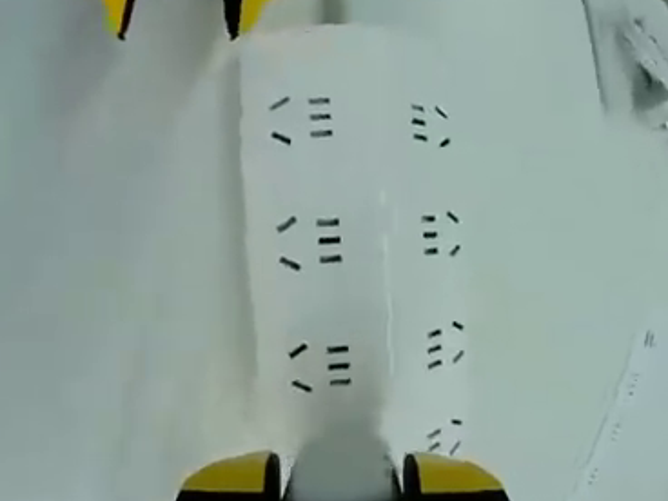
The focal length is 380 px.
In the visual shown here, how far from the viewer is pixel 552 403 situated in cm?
20.3

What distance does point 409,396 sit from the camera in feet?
0.565

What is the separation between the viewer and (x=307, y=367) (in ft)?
0.520

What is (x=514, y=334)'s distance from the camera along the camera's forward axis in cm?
19.1

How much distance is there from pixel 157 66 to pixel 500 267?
0.628 ft

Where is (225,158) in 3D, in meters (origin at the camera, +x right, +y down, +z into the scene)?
(-0.044, -0.038, 0.150)

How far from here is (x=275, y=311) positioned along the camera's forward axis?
0.155 m

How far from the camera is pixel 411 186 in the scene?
0.170 metres

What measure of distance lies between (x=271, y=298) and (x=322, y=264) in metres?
0.025

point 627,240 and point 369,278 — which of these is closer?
point 369,278

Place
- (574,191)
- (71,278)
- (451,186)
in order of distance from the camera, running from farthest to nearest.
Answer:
1. (574,191)
2. (451,186)
3. (71,278)

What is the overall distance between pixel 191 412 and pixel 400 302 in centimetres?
10.5

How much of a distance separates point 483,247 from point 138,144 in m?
0.167

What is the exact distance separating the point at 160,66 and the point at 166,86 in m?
0.011

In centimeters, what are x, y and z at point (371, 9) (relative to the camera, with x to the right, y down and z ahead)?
(1.7, -12.4, 16.8)

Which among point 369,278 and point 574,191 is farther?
point 574,191

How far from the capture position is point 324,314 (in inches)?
6.31

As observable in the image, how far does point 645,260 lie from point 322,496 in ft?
0.979

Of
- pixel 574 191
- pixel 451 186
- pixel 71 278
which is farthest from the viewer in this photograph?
pixel 574 191

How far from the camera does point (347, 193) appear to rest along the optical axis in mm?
163

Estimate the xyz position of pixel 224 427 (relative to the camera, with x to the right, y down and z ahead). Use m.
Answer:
(-0.049, 0.076, 0.149)

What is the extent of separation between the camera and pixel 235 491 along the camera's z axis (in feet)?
0.259
